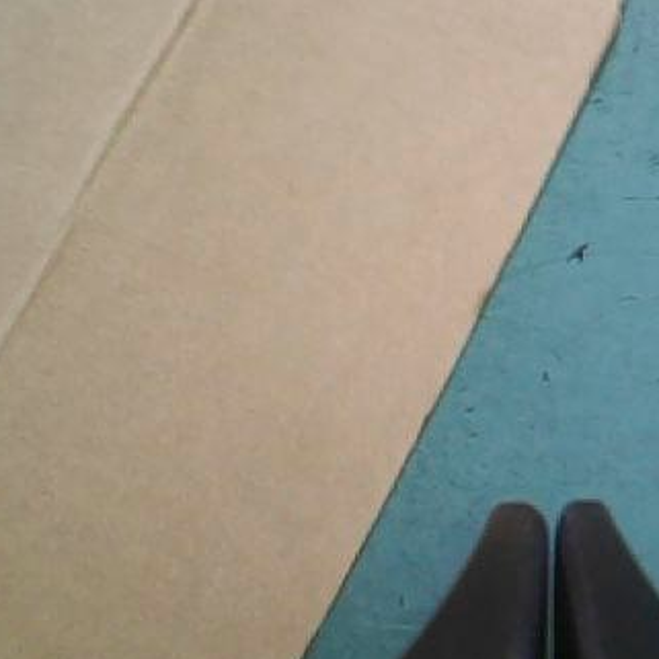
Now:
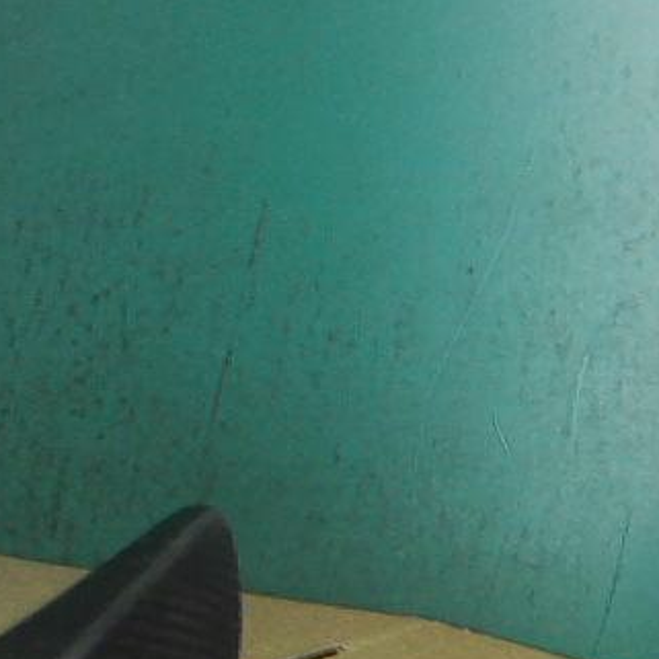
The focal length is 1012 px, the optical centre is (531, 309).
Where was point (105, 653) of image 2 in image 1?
on the gripper
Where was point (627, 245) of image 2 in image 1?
out of view
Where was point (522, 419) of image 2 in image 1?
out of view
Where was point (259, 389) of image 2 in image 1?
out of view
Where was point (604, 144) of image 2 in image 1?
out of view
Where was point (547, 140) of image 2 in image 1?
out of view
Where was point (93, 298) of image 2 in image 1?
out of view
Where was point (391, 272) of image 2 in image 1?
out of view
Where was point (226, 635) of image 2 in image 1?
on the gripper
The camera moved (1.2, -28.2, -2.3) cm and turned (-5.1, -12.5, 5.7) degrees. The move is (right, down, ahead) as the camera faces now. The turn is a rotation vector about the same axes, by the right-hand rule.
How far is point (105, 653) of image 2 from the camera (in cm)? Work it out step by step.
Same point in image 1: it moves with the camera, so can't triangulate
Depth by eye: about 8.9 cm
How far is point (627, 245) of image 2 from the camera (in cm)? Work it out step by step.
Same point in image 1: out of view, so can't triangulate
Depth by eye: about 31.7 cm
